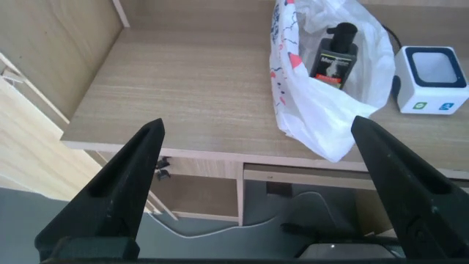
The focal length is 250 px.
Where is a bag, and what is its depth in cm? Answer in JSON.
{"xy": [318, 108], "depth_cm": 32.4}
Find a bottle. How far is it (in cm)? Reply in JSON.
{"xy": [335, 55], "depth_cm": 38.3}
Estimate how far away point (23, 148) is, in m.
0.571
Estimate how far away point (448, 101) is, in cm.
40.9
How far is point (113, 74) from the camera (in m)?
0.495
